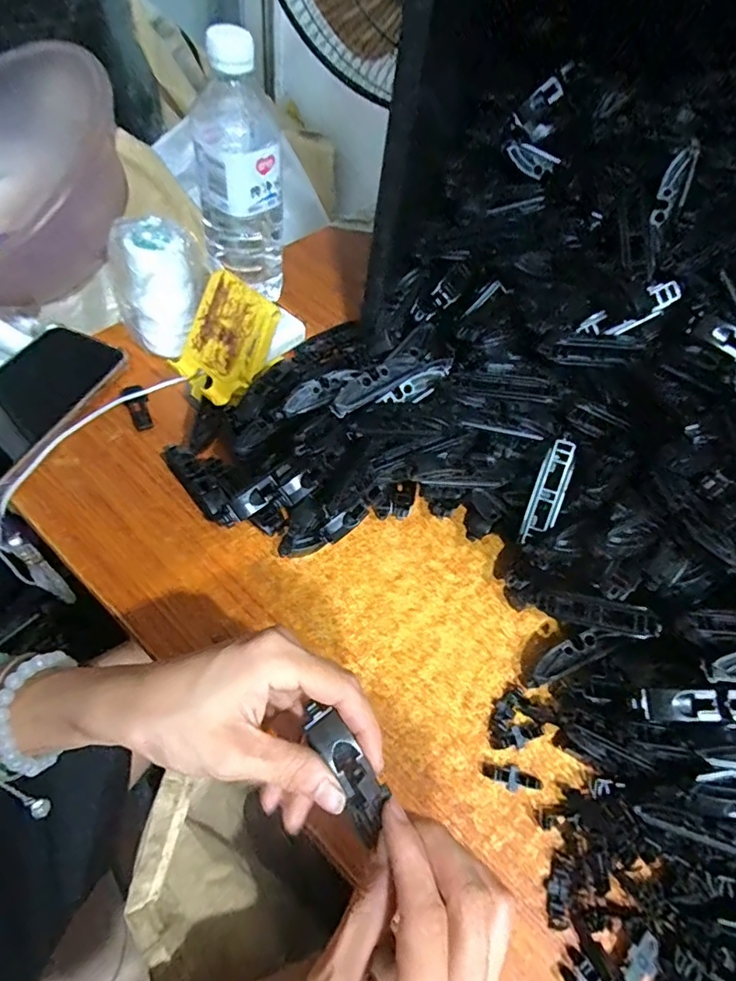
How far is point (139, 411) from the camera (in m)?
0.422
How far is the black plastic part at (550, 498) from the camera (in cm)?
35.2
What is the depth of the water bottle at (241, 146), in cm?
44.3
